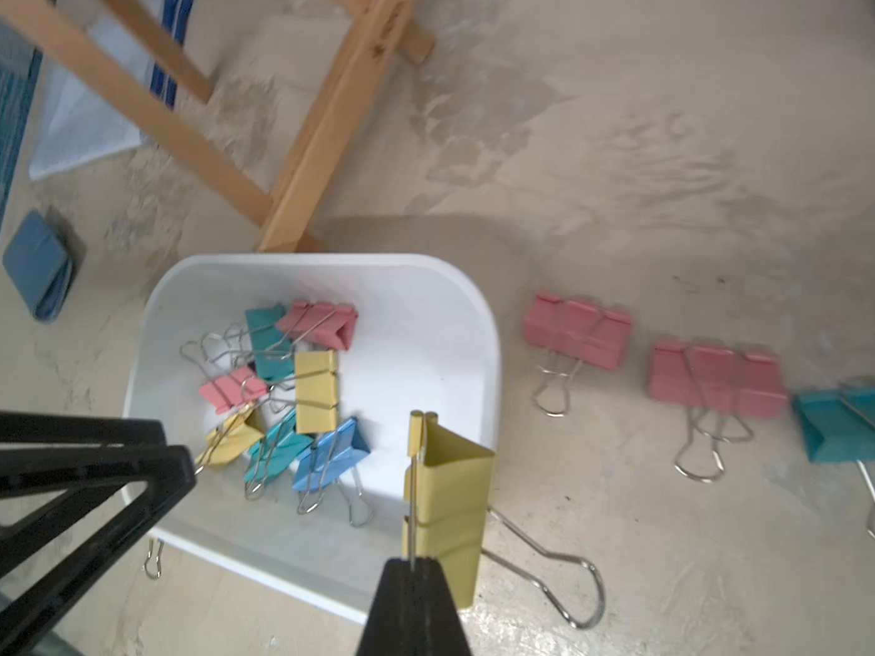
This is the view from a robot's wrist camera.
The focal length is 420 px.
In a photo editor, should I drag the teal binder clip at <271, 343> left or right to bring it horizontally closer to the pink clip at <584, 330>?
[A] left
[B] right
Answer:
B
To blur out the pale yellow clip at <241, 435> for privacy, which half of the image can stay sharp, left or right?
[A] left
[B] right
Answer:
B
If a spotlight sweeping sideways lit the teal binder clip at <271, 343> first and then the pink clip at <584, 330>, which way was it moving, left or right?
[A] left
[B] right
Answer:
B
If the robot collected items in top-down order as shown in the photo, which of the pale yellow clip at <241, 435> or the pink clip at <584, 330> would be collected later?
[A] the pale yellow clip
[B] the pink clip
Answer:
A
